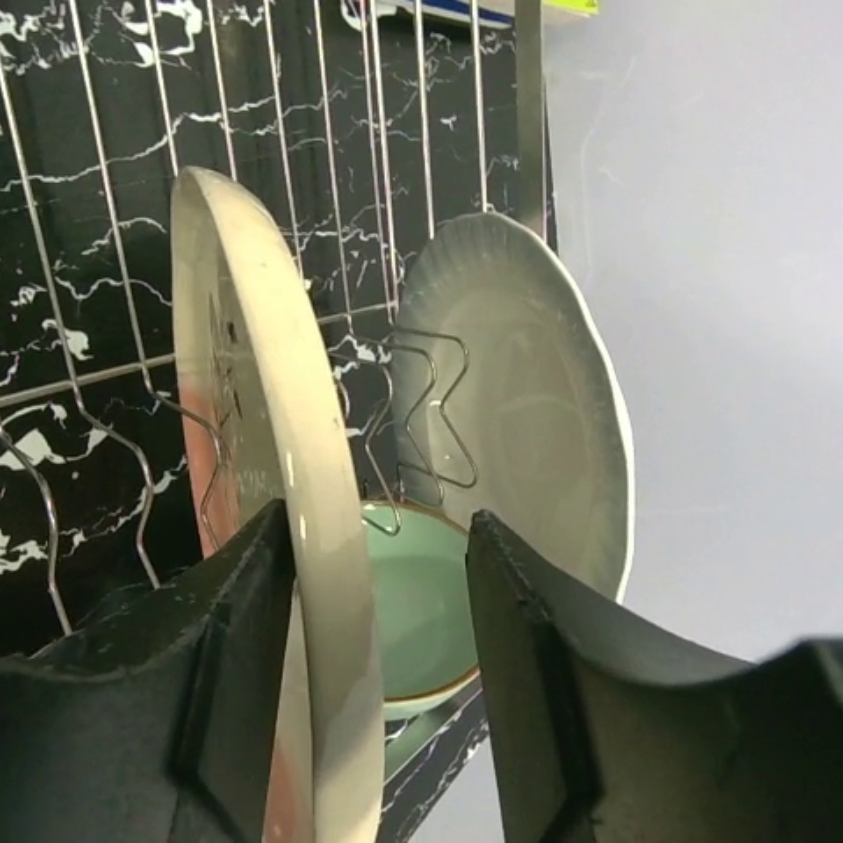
What's the range from the camera to the pale green bowl near (441, 671)? I need it in millimetres. Answer: 283
Give the along-axis distance from the fingertip plane to the white plate near (259, 302). I need it in millimetres. Answer: 19
Is the target, the pale green bowl near (441, 671), left or right of where the fingers are? Answer: right
